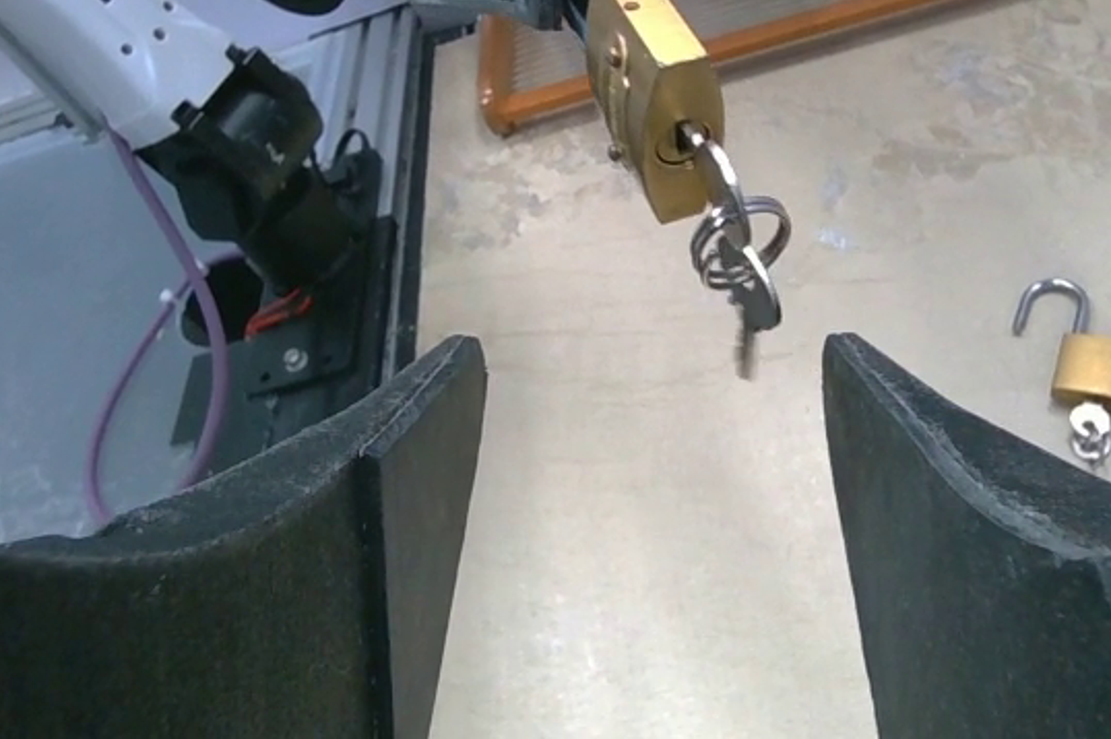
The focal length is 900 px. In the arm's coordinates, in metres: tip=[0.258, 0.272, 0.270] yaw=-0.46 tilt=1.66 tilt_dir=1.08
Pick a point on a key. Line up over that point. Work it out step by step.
Key: at (715, 170)
Going straight down, the gripper lands: below the picture
Offset right in the picture ≈ 0.018 m
Offset up in the picture ≈ 0.006 m
Picture right, in the arm's axes = (cos(yaw), sin(yaw)) = (cos(-0.46), sin(-0.46)) = (0.896, -0.444)
Picture up, in the arm's axes = (-sin(yaw), cos(yaw)) = (0.444, 0.896)
Move = offset right × picture right + offset up × picture up = 0.018 × (0.896, -0.444) + 0.006 × (0.444, 0.896) = (0.019, -0.003) m
Target = tip + move = (0.258, 0.272) + (0.019, -0.003) = (0.277, 0.269) m
Distance to move = √(0.019² + (-0.003)²) = 0.019 m
Lined up to begin with (within 0.02 m)? 0.019 < 0.02, so yes
